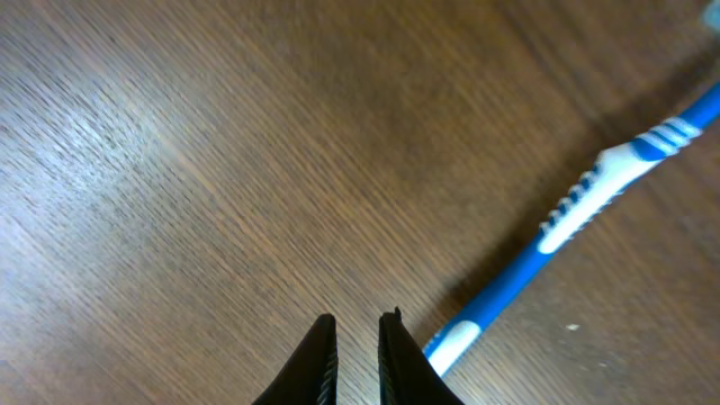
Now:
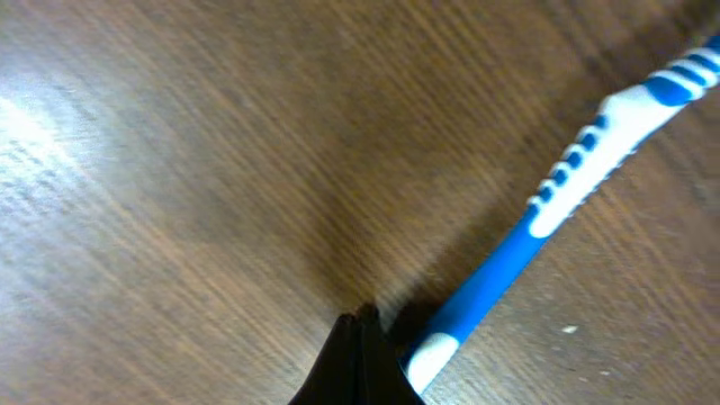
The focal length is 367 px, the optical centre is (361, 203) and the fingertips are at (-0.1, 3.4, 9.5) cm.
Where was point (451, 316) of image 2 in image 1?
[476, 309]
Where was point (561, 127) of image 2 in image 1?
[569, 171]
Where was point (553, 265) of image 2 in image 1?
[559, 275]
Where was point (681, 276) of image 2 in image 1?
[667, 290]
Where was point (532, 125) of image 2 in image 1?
[545, 168]
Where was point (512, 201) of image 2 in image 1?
[528, 225]
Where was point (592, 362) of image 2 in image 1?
[591, 355]
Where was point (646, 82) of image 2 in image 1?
[632, 141]
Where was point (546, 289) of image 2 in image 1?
[553, 294]
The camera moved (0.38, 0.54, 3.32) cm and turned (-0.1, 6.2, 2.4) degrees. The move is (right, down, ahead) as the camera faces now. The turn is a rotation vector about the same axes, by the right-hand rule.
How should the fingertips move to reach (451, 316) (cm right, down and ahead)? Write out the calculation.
In image 1: (476, 309)
Lens distortion: small
Corrected for the turn = (476, 309) rotated by (0.1, -6.2, -2.4) degrees = (438, 301)
Parallax in y = 301 - 316 = -15 px
Pixels from centre = 301 - 203 = 98 px
Depth = (focal length * move down - pixels from centre * move ahead) / parallax = (367 * 0.54 - 98 * 3.32) / (-15) = (198.18 - 325.36) / (-15) = -127.18 / (-15) = 8.5 cm
Right of the camera = (x - centre x) * depth / focal length = (451 - 361) * 8.5 / 367 = 2.1 cm
Down from the camera = (y - centre y) * depth / focal length = (316 - 203) * 8.5 / 367 = 2.6 cm
Offset = (right, down, depth) - fingertips = (2.1, 2.6, 8.5) - (-0.1, 3.4, 9.5) = (2.2, -0.8, -1.0) cm
If I closed now, would that point be between the fingertips? maybe
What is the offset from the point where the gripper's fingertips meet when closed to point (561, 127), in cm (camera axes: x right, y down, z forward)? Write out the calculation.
In image 1: (569, 171)
Lens distortion: small
Corrected for the turn = (569, 171) rotated by (0.1, -6.2, -2.4) degrees = (518, 165)
Parallax in x = 518 - 561 = -43 px
Pixels from centre = 518 - 361 = 157 px
Depth = (focal length * move right - pixels from centre * move ahead) / parallax = (367 * 0.38 - 157 * 3.32) / (-43) = (139.46 - 521.24) / (-43) = -381.78 / (-43) = 8.9 cm
Right of the camera = (x - centre x) * depth / focal length = (561 - 361) * 8.9 / 367 = 4.9 cm
Down from the camera = (y - centre y) * depth / focal length = (127 - 203) * 8.9 / 367 = -1.8 cm
Offset = (right, down, depth) - fingertips = (4.9, -1.8, 8.9) - (-0.1, 3.4, 9.5) = (5.0, -5.2, -0.6) cm
If I closed now, would that point be between the fingertips? no
